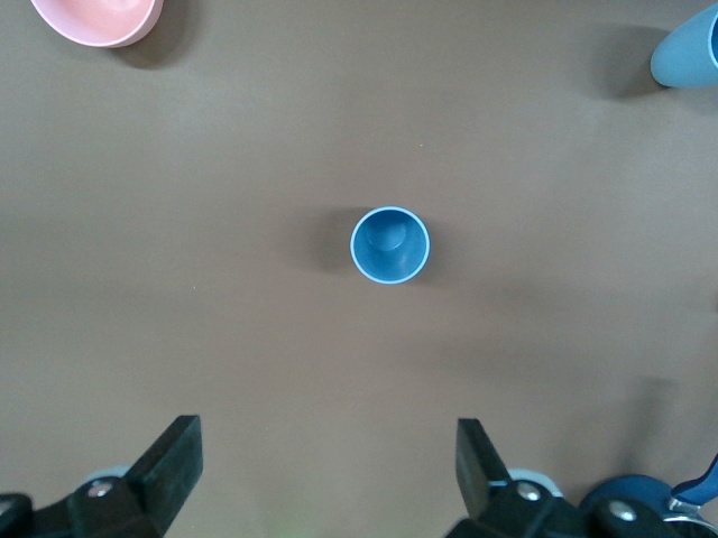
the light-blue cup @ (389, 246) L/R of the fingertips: Right.
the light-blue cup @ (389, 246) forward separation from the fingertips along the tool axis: 0.38 m.
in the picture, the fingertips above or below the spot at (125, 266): Below.
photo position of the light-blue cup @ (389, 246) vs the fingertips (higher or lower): Higher.
